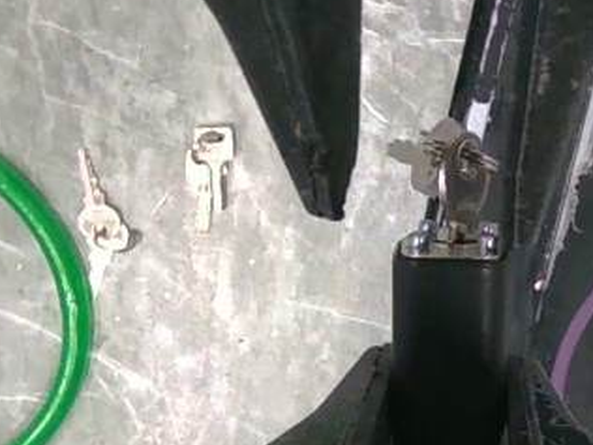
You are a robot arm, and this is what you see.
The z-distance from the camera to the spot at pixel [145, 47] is 42 cm.
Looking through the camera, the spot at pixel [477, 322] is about 12 cm away.
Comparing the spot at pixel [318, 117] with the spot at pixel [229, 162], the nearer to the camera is the spot at pixel [318, 117].
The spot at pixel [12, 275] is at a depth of 43 cm.
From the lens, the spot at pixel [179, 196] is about 43 cm away.
